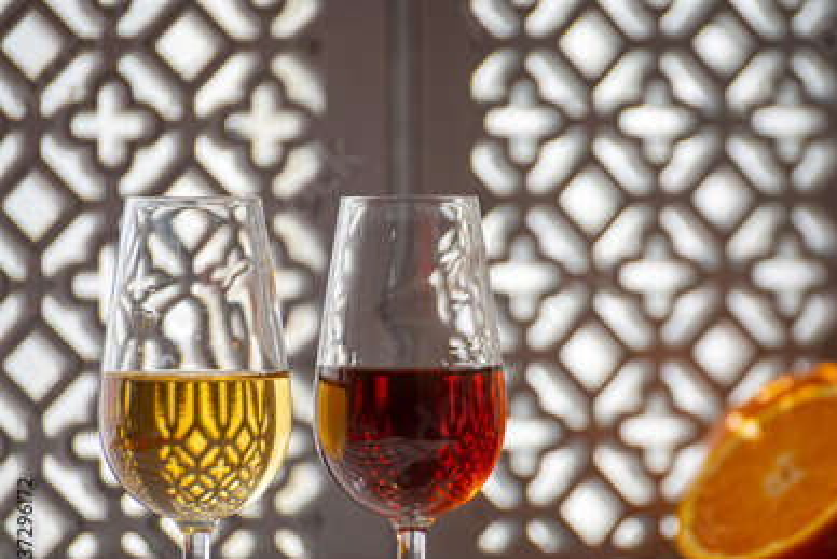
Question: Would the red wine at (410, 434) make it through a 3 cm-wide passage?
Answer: No

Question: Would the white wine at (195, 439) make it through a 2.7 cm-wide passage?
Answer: No

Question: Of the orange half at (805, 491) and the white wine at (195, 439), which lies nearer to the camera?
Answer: The white wine

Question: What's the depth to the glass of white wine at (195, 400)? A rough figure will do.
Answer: Roughly 77 cm

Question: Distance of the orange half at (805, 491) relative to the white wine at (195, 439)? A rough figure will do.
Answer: Roughly 25 cm

